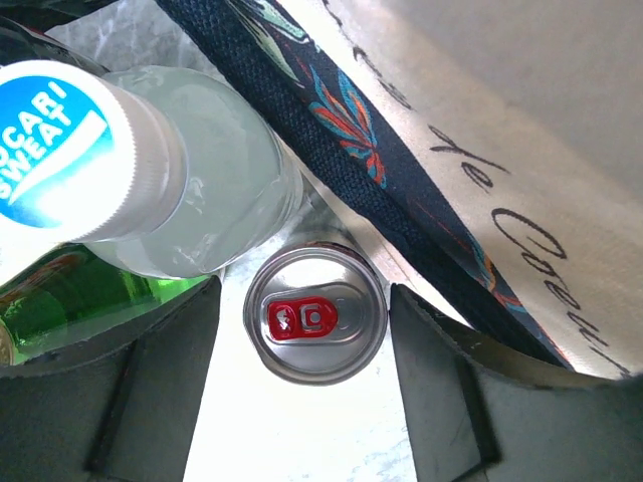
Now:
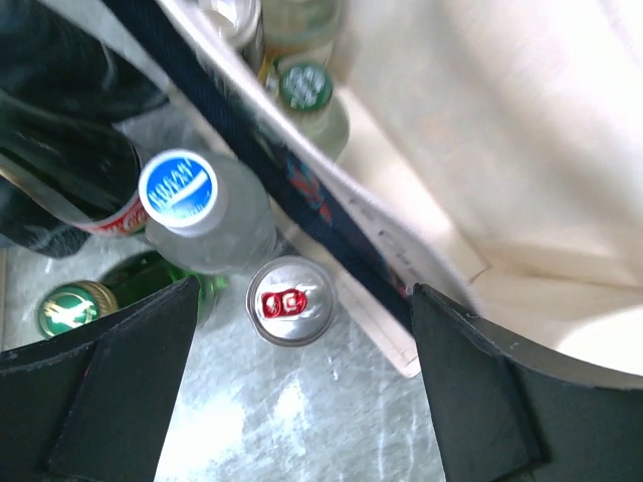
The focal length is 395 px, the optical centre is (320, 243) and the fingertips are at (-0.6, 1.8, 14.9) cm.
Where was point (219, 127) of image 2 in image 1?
[182, 13]
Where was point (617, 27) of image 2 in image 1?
out of view
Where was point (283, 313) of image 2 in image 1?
[302, 334]
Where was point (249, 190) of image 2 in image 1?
[237, 141]
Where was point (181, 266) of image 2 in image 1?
[130, 272]
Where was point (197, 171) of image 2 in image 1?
[80, 110]
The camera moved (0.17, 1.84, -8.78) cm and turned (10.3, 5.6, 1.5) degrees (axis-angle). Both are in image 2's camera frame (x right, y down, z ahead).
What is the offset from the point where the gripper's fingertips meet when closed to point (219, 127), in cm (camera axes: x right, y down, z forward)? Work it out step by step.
Match in image 1: (182, 13)
Lens distortion: small
Corrected for the turn = (182, 13) rotated by (-10.3, -5.6, -1.5) degrees = (146, 97)
Parallax in x = 146 − 219 = -73 px
Pixels from centre = 146 − 320 = -174 px
Depth = (focal length × move right − pixels from centre × move ahead) / parallax = (395 × 0.17 − (-174) × (-8.78)) / (-73) = (67.15 − 1527.72) / (-73) = -1460.57 / (-73) = 20.0 cm
Right of the camera = (x − centre x) × depth / focal length = (219 − 320) × 20.0 / 395 = -5.1 cm
Down from the camera = (y − centre y) × depth / focal length = (127 − 243) × 20.0 / 395 = -5.9 cm
Offset = (right, down, depth) − fingertips = (-5.1, -5.9, 20.0) − (-0.6, 1.8, 14.9) = (-4.5, -7.7, 5.1) cm
Between the fingers? no
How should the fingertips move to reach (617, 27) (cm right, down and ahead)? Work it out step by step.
Match in image 1: out of view, so can't triangulate
Estimated depth ≈ 15.9 cm
Right of the camera ≈ 12.1 cm
Down from the camera ≈ -8.8 cm
Offset = (right, down, depth) − fingertips = (12.1, -8.8, 15.9) − (-0.6, 1.8, 14.9) = (12.7, -10.6, 1.0) cm
Between the fingers? no
